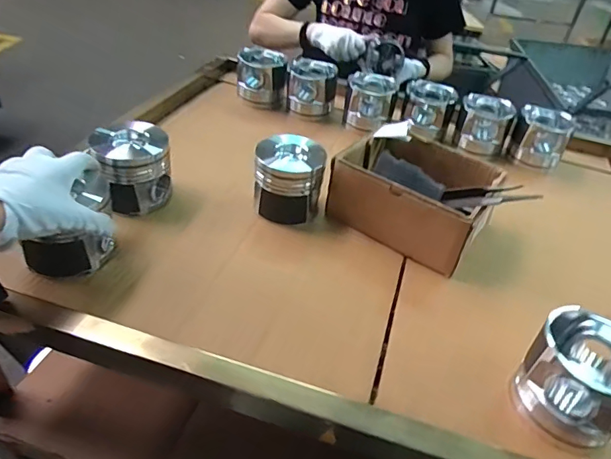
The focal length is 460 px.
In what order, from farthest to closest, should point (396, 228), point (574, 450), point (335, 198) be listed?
point (335, 198) > point (396, 228) > point (574, 450)

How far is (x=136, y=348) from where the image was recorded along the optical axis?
43.2 centimetres

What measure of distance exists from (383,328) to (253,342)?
14.4cm

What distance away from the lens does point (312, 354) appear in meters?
0.478

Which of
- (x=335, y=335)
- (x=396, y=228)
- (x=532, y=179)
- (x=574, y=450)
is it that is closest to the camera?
(x=574, y=450)

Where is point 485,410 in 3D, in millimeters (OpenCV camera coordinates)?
(172, 173, 440)

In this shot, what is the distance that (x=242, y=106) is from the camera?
92.0 cm

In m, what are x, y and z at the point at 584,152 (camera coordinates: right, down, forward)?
(0.538, -0.148, 0.860)

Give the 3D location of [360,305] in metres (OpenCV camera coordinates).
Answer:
(0.064, 0.088, 0.540)

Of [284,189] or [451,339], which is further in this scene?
[284,189]

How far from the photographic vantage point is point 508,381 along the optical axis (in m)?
0.462

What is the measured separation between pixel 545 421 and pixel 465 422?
0.075 meters

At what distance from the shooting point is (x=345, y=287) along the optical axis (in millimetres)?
563

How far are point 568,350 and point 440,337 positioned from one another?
0.128 meters

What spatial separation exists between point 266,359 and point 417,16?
109.5 cm

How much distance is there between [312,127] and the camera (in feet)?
3.015

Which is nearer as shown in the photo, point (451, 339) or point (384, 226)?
point (451, 339)

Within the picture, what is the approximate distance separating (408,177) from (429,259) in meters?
0.107

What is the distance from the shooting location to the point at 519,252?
23.52 inches

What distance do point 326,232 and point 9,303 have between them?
14.32 inches

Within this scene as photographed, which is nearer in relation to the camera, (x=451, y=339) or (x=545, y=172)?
(x=451, y=339)

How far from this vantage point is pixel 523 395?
435 millimetres

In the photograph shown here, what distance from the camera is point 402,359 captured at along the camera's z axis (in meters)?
0.481
